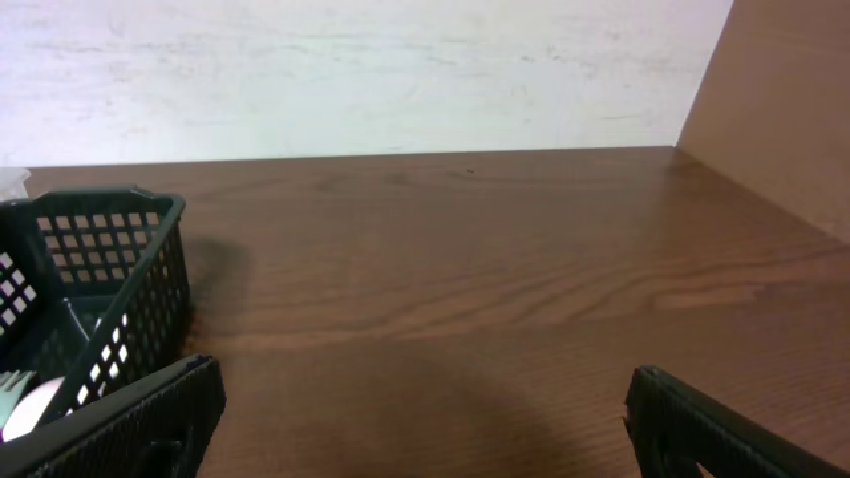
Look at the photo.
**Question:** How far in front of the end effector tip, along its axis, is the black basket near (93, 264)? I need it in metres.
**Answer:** 0.213 m

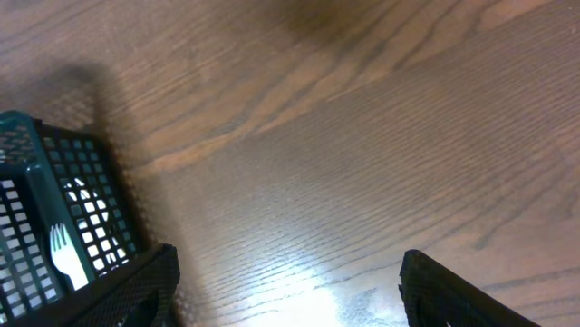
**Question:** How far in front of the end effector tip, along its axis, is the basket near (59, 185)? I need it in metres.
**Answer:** 0.127 m

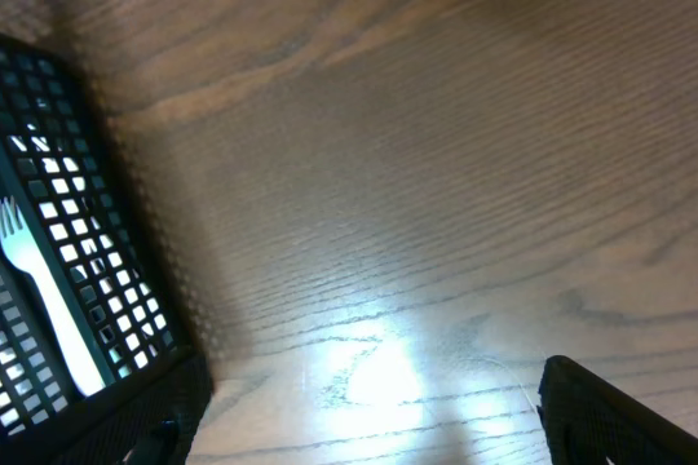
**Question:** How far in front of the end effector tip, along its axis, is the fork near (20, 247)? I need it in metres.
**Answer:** 0.182 m

